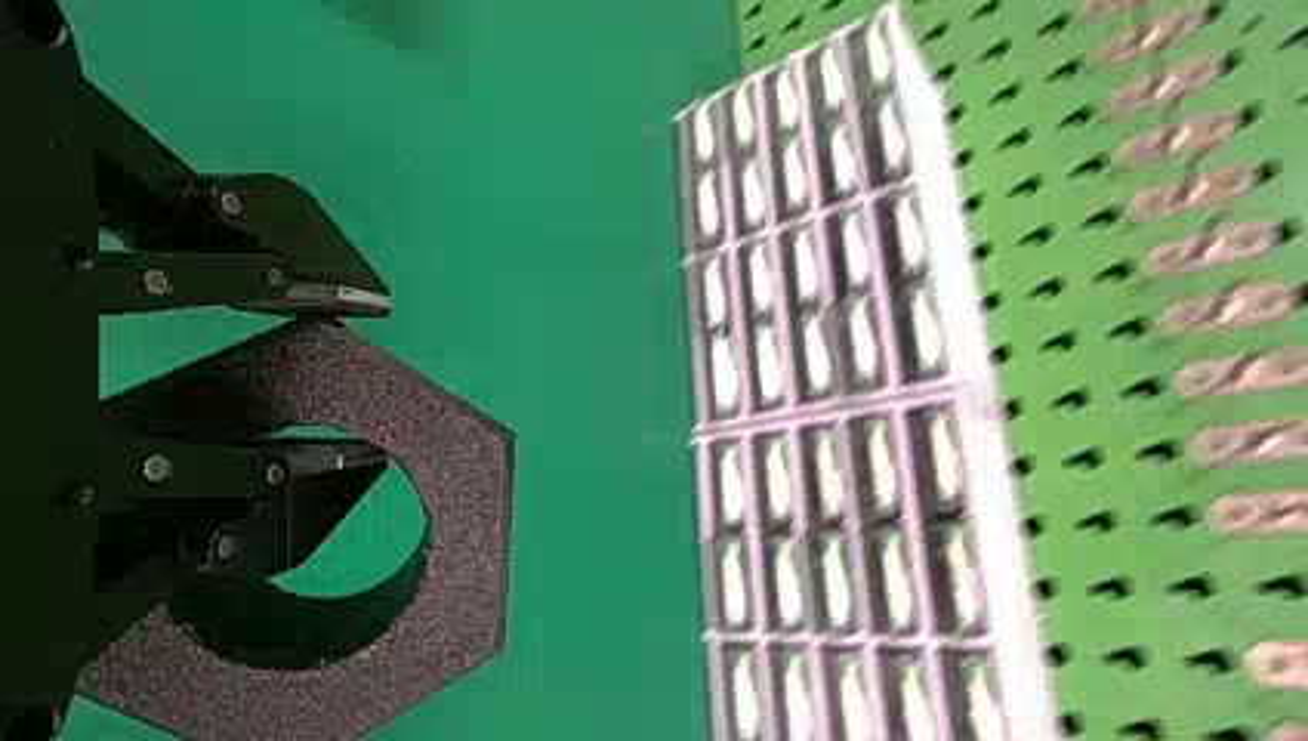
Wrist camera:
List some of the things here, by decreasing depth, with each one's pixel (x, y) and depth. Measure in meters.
- brown metal link: [1152, 91], 0.553 m
- brown metal link: [1198, 134], 0.527 m
- brown metal link: [1216, 186], 0.514 m
- brown metal link: [1223, 245], 0.505 m
- brown metal link: [1235, 307], 0.493 m
- green perforated board: [1152, 615], 0.489 m
- brown metal link: [1278, 368], 0.472 m
- brown metal link: [1272, 439], 0.468 m
- brown metal link: [1275, 510], 0.459 m

